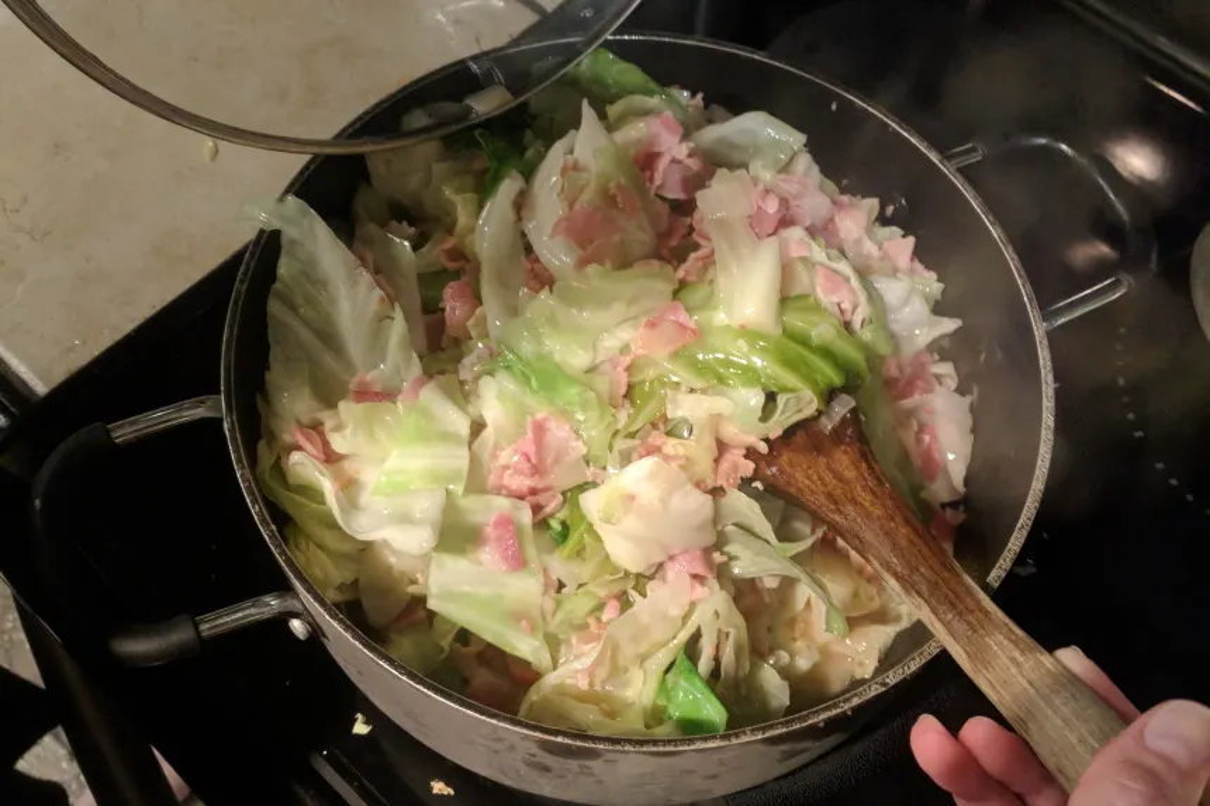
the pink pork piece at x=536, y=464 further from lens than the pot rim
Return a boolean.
True
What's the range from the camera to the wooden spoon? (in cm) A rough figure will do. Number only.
43
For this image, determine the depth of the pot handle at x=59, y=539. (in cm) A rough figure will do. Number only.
44
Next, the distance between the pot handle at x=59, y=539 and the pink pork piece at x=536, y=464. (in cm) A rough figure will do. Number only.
17
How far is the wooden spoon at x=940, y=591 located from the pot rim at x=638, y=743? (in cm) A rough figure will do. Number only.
12
